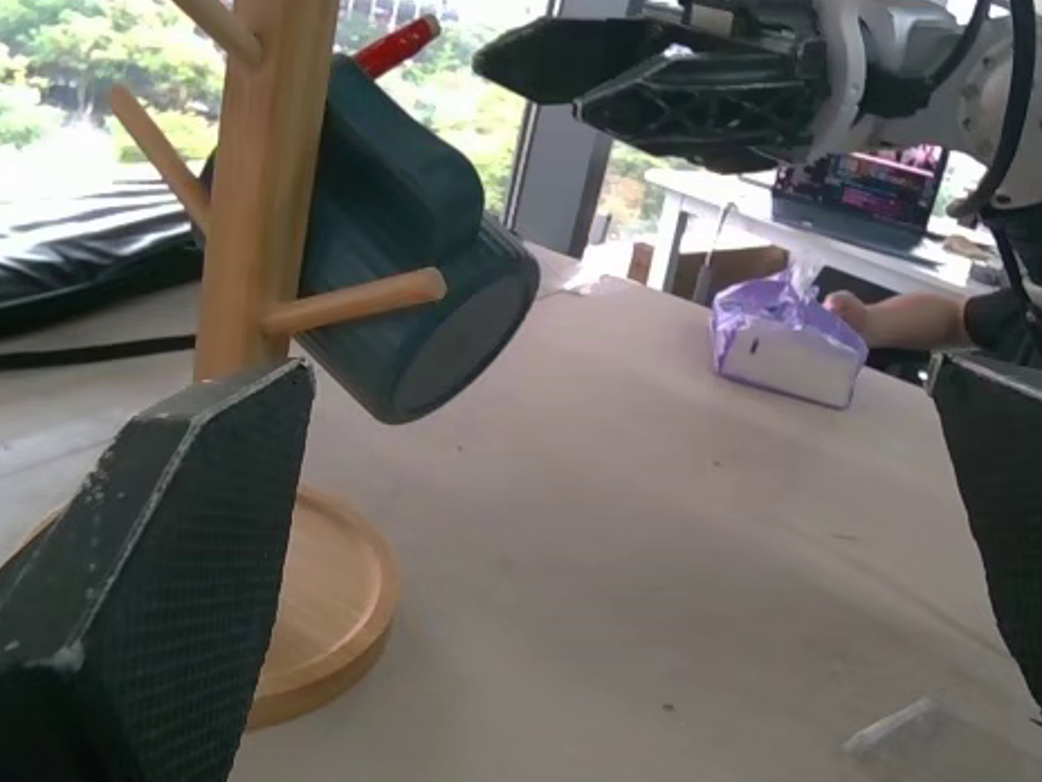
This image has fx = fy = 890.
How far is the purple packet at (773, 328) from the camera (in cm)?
62.4
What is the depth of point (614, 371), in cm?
58.7
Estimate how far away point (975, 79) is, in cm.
34.2
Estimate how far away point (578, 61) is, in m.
0.335
